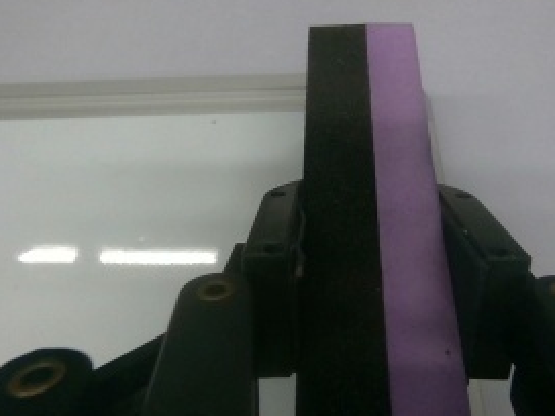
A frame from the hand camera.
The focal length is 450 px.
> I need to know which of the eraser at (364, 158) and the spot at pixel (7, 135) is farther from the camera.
The more distant is the spot at pixel (7, 135).
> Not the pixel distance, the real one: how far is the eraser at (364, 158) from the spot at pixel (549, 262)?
My estimate is 8.9 centimetres.
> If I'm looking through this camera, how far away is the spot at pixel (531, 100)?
Depth: 16.9 centimetres.
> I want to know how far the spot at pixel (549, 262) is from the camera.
It's roughly 13.9 centimetres from the lens.
